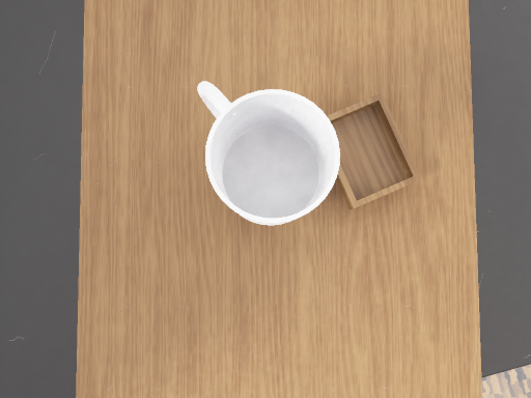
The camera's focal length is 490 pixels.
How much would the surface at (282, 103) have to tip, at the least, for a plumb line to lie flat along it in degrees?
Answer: 0°
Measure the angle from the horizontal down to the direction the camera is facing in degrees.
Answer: 86°
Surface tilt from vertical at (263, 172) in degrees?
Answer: 90°
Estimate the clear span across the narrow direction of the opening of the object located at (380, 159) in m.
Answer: 0.05 meters
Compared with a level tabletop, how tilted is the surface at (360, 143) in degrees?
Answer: 0°
